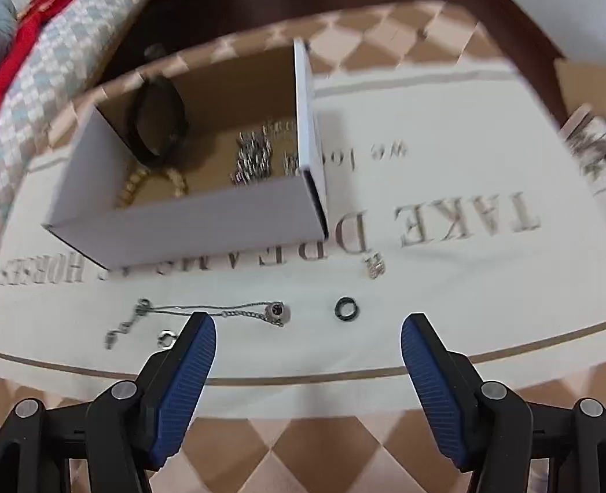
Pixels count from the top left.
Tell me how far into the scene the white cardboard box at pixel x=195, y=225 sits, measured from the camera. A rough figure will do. Estimated at 0.20m.
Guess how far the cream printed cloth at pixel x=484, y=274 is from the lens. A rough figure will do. Its depth is about 0.19m.
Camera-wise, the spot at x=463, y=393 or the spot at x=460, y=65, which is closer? Going with the spot at x=463, y=393.
